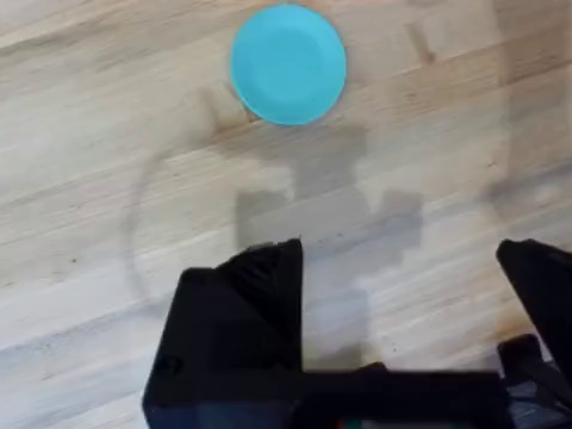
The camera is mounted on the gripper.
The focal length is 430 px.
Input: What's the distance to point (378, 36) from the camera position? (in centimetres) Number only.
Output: 44.1
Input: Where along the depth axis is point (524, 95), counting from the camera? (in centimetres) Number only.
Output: 45.5
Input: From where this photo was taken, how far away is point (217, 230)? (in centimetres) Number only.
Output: 45.2
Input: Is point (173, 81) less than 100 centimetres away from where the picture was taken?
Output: Yes.
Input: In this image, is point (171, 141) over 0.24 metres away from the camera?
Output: Yes.
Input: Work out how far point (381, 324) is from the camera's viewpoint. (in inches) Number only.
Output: 18.6
